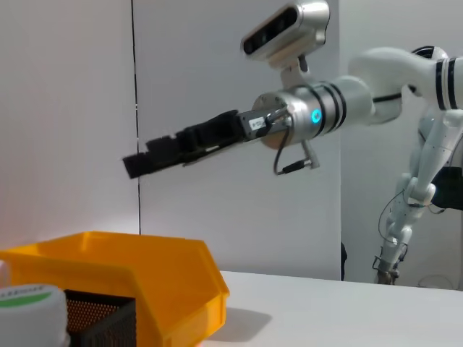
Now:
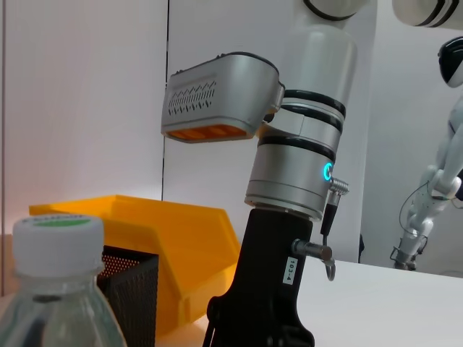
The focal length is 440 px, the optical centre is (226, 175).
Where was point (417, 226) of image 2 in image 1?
[396, 234]
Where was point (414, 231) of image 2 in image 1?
[394, 239]
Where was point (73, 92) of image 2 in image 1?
[40, 129]
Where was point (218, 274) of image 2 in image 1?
[199, 309]
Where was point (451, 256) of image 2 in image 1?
[432, 261]
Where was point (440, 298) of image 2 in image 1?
[425, 312]
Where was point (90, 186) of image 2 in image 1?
[62, 223]
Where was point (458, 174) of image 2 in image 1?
[431, 181]
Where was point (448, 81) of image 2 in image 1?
[414, 90]
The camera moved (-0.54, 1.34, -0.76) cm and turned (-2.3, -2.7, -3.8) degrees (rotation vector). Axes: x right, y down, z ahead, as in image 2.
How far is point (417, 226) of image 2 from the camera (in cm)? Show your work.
In image 1: (396, 234)
Lens distortion: small
Corrected for the turn = (396, 234) rotated by (2.3, 2.7, 3.8) degrees = (416, 229)
Parallax in y = 229 - 226 = 3 px, too small to triangulate
Estimated depth ~ 181.8 cm
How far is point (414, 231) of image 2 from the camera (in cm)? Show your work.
In image 1: (394, 239)
Lens distortion: small
Corrected for the turn = (394, 239) rotated by (2.3, 2.7, 3.8) degrees = (413, 234)
Parallax in y = 234 - 231 = 3 px, too small to triangulate
Estimated depth ~ 182.6 cm
